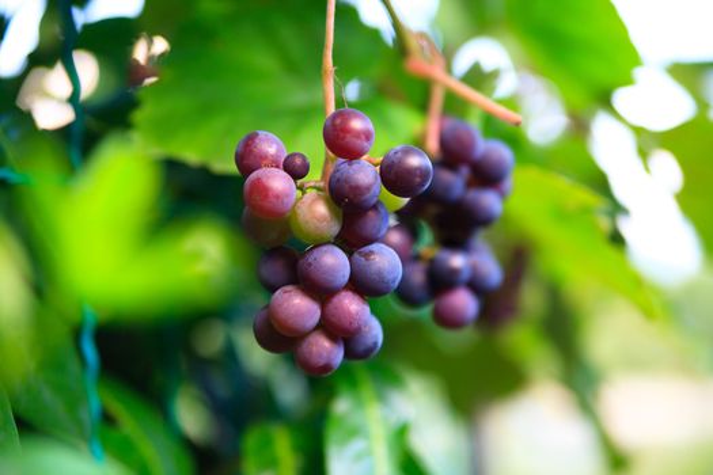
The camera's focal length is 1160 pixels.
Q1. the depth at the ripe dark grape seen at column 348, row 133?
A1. Approximately 0.360 metres.

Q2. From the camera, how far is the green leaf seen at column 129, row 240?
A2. Approximately 0.384 metres.

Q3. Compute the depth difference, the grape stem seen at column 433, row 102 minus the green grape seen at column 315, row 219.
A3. Approximately 0.123 metres.

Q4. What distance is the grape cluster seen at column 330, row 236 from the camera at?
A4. Approximately 0.373 metres.

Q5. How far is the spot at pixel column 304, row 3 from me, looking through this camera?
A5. Approximately 0.530 metres.

